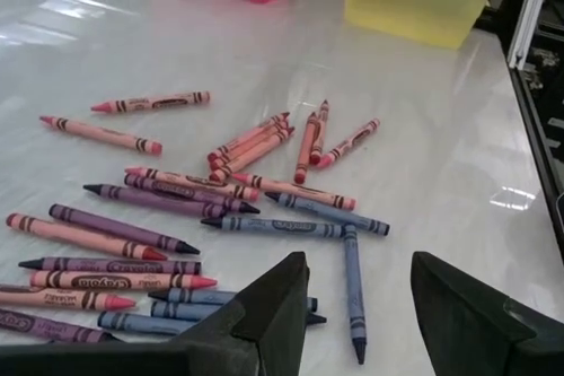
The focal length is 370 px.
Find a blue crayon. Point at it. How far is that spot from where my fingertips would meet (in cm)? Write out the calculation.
Where the fingertips would meet: at (359, 271), depth ≈ 11.0 cm
Blue crayon: at (289, 201), depth ≈ 25.8 cm
Ahead = object depth - fingertip depth = 25.8 - 11.0 = 14.8 cm
Right of the fingertips ≈ -3.6 cm
Down from the fingertips ≈ -2.3 cm
Total distance = √(ahead² + right² + down²) = √(14.8² + (-3.6)² + (-2.3)²) = 15.4 cm
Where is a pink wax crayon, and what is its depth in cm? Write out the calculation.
Location: (103, 134)
Edges: (39, 118), (162, 150)
Size in pixels = √((162 - 39)² + (150 - 118)²) = 127 px
Physical size ≈ 9.6 cm
Distance from the camera = focal length · physical size / size in pixels = 370 · 9.6 / 127 = 28.0 cm
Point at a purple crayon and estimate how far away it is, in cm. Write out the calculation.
Location: (70, 215)
Edges: (50, 209), (199, 252)
Size in pixels = √((199 - 50)² + (252 - 209)²) = 155 px
Physical size ≈ 9.4 cm
Distance from the camera = focal length · physical size / size in pixels = 370 · 9.4 / 155 = 22.4 cm
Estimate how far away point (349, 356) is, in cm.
19.6
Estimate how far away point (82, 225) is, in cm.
21.6
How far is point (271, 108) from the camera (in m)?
0.344
